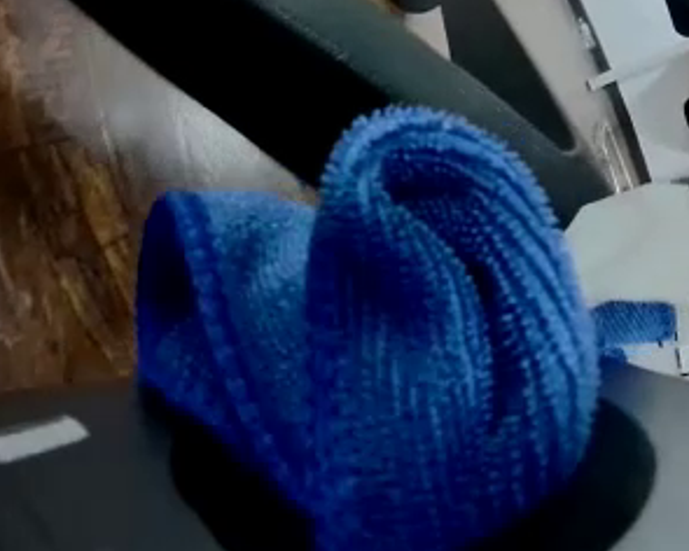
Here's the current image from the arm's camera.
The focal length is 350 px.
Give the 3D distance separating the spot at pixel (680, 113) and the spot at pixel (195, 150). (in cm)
approx 263.4 cm
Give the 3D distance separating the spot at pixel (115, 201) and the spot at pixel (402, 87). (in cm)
approx 15.5 cm
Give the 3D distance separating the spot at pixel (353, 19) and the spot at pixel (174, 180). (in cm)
approx 14.6 cm
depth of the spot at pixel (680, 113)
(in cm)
Around 143.0 cm.
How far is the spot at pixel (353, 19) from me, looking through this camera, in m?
Roughly 0.069 m.
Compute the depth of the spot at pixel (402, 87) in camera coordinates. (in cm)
7.5 cm from the camera.
